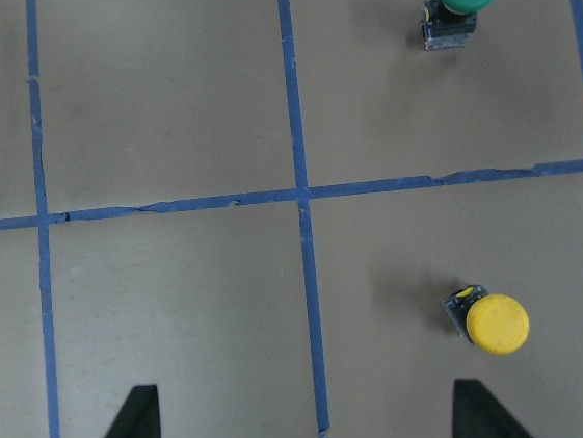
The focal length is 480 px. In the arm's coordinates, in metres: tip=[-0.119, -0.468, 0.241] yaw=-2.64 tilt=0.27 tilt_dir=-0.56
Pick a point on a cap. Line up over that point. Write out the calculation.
Cap: pixel (497, 319)
Spot straight below the gripper: (323, 323)
Gap right in the picture ≈ 0.114 m
Gap up in the picture ≈ 0.008 m
Picture right, in the arm's axes = (cos(yaw), sin(yaw)) = (cos(-2.64), sin(-2.64)) = (-0.877, -0.481)
Picture up, in the arm's axes = (-sin(yaw), cos(yaw)) = (0.481, -0.877)
Move = gap right · picture right + gap up · picture up = 0.114 · (-0.877, -0.481) + 0.008 · (0.481, -0.877) = (-0.096, -0.062) m
New position = tip + move = (-0.119, -0.468) + (-0.096, -0.062) = (-0.215, -0.530) m
Length of the move = √((-0.096)² + (-0.062)²) = 0.114 m
Lined up to begin with (within 0.02 m)? 0.114 ≥ 0.02, so no
